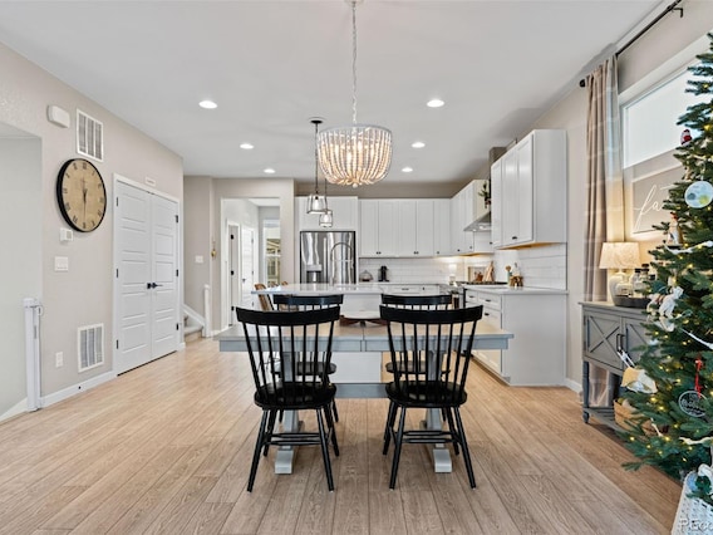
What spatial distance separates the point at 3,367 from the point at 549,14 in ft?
16.3

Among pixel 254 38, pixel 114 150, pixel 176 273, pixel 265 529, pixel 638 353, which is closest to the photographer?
pixel 265 529

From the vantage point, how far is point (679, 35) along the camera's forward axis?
106 inches

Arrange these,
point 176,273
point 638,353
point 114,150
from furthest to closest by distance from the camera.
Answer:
point 176,273 > point 114,150 > point 638,353

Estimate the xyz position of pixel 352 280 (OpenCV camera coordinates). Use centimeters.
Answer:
(-8, 24, 781)

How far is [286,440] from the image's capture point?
2.34 metres

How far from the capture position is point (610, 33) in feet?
10.0

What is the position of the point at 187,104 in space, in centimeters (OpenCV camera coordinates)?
(-169, -162, 434)

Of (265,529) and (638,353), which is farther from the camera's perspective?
(638,353)

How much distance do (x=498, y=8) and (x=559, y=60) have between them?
3.33ft

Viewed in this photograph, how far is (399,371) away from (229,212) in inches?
265

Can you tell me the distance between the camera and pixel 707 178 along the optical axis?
5.31 feet

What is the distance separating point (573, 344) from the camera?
3.99 m

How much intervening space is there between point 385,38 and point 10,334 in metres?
3.87

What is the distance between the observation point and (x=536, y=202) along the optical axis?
415cm

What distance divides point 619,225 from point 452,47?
6.04 ft

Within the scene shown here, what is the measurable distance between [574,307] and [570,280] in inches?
10.1

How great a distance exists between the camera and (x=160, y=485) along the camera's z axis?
2287mm

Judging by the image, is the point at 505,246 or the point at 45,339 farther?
the point at 505,246

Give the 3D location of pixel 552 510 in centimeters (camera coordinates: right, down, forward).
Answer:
(92, 114, 202)

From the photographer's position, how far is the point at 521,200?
4400 millimetres

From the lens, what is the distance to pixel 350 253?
7.81 meters

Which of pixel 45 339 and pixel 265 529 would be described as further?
pixel 45 339
